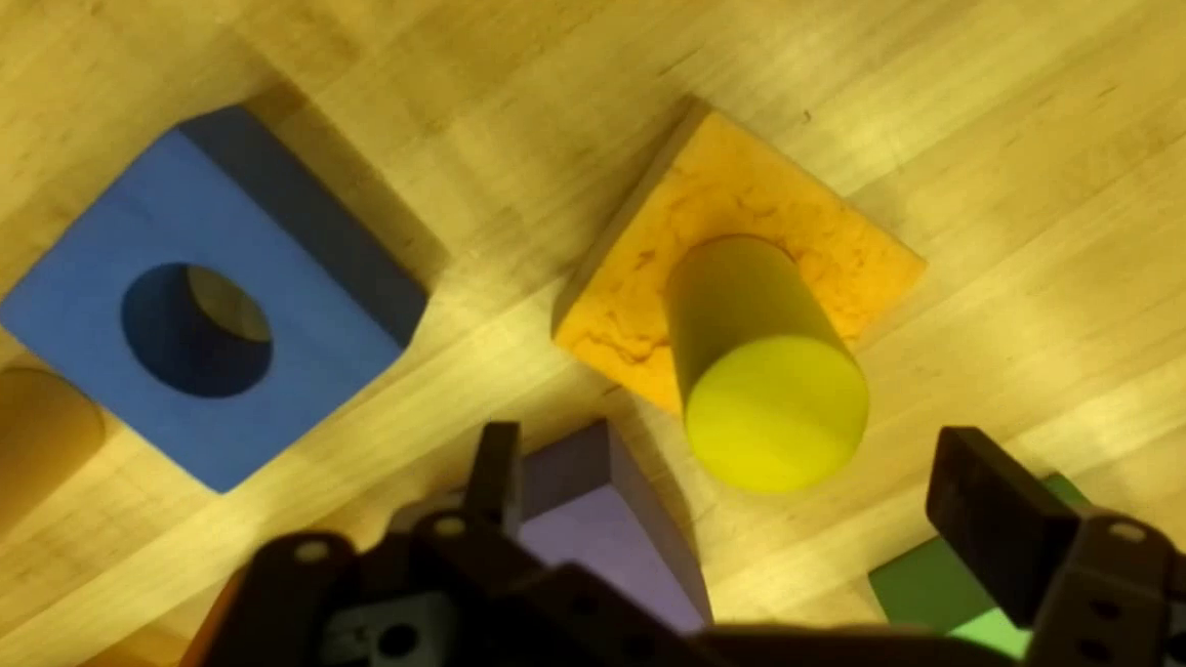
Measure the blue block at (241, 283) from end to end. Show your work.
Physical size ≈ 8.2 cm
Opposite edges: (114, 414), (330, 193)
Apparent size = √((330 − 114)² + (414 − 193)²) = 309 px
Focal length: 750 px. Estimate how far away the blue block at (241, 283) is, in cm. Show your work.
Distance = focal length × physical size / apparent size = 750 × 8.2 / 309 = 19.9 cm
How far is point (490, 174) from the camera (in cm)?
20.9
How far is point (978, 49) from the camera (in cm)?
19.4
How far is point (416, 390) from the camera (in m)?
0.241
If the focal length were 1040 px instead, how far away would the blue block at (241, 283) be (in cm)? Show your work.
Distance = focal length × physical size / apparent size = 1040 × 8.2 / 309 = 27.6 cm
